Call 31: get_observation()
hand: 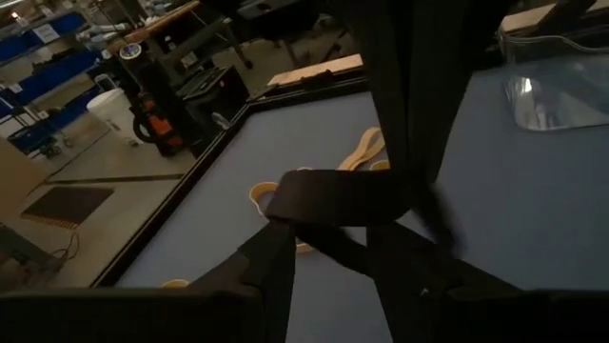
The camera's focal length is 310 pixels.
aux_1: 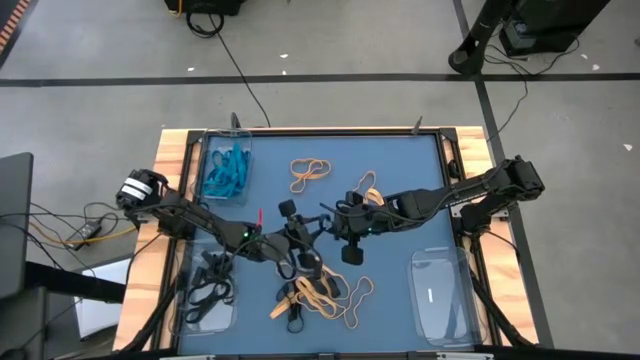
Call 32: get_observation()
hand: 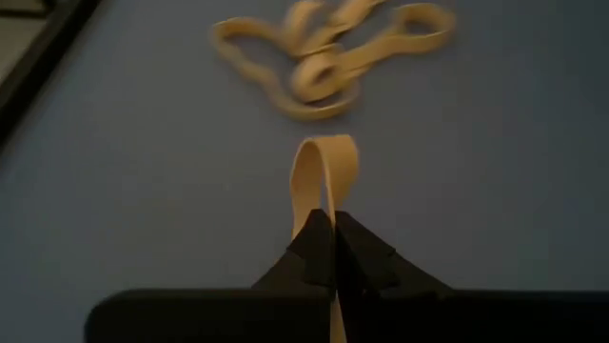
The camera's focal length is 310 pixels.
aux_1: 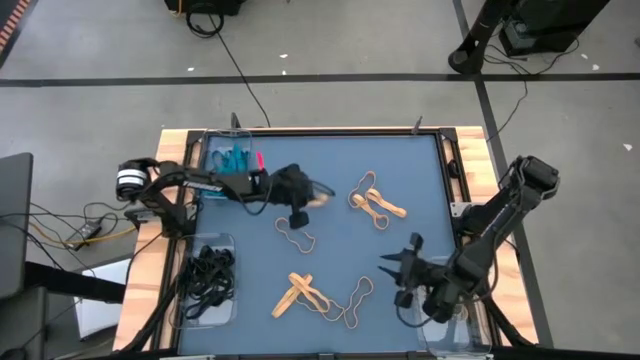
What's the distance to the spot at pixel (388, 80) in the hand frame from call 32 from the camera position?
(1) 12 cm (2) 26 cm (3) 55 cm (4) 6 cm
2
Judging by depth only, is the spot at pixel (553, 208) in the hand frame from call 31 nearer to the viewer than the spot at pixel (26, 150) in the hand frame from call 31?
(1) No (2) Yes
2
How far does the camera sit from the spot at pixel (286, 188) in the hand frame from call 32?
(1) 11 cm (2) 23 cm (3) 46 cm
2
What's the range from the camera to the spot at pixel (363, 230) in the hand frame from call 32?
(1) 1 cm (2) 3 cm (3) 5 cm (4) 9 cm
4
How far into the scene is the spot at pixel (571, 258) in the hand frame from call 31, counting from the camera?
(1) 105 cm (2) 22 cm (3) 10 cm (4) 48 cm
2
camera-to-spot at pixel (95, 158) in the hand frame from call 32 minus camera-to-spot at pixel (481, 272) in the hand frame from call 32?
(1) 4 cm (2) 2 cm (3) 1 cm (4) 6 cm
4
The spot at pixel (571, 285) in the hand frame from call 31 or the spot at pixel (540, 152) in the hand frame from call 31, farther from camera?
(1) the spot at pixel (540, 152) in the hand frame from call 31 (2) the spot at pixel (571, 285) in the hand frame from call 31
1
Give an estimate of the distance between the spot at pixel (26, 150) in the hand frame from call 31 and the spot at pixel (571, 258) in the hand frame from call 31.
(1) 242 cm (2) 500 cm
2
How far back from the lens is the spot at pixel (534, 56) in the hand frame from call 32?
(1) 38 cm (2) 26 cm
2
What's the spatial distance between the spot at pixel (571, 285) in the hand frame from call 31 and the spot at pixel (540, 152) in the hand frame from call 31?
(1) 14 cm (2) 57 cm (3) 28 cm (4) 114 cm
1
